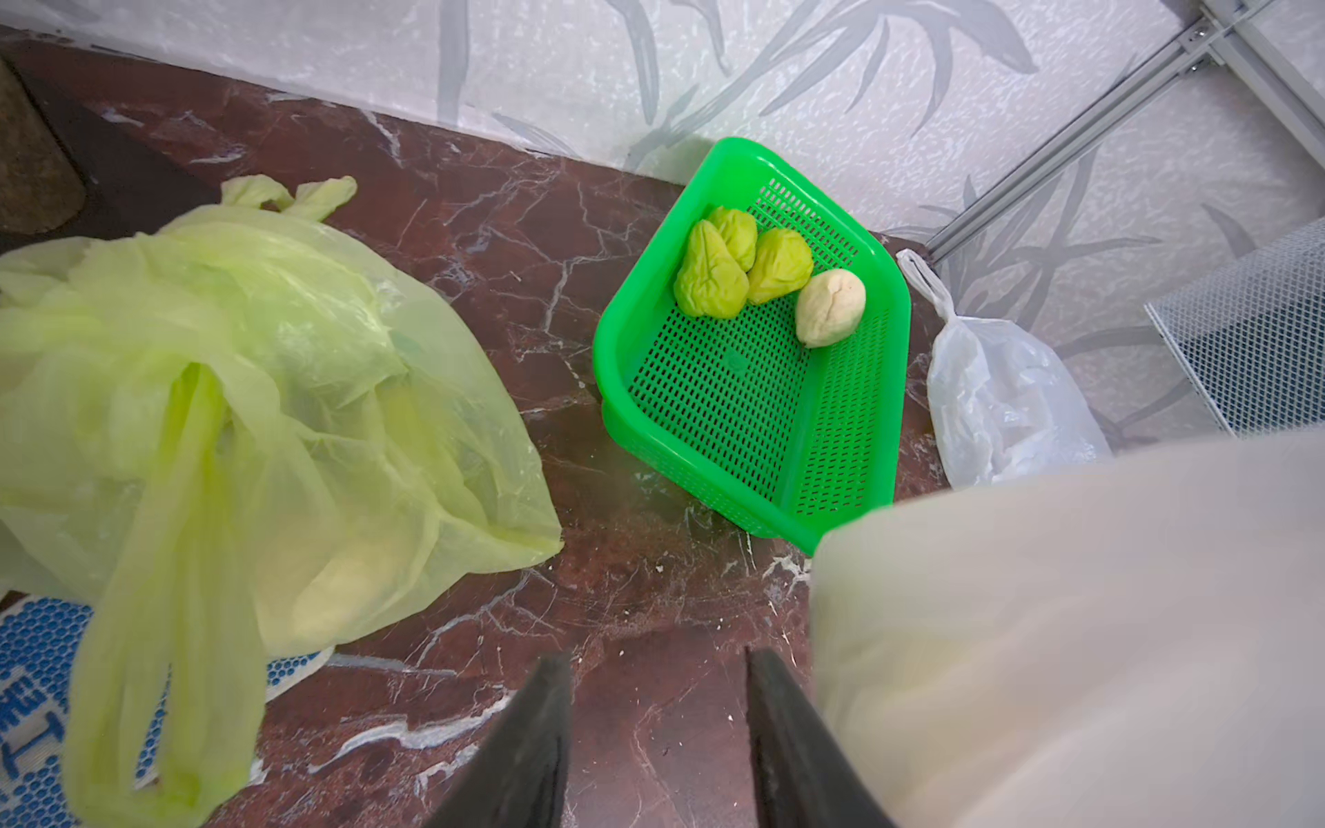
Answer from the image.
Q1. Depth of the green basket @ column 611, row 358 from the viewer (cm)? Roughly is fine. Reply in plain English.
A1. The range from the camera to the green basket @ column 611, row 358 is 32 cm.

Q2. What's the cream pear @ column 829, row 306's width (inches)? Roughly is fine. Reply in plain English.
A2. In reality, the cream pear @ column 829, row 306 is 3 in wide.

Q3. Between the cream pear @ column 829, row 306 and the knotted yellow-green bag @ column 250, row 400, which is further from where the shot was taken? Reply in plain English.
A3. Comparing how far the knotted yellow-green bag @ column 250, row 400 and the cream pear @ column 829, row 306 are from the camera, the farther is the cream pear.

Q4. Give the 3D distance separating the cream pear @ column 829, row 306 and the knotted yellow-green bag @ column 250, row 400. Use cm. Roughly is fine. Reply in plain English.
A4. The segment joining the cream pear @ column 829, row 306 and the knotted yellow-green bag @ column 250, row 400 has a length of 50 cm.

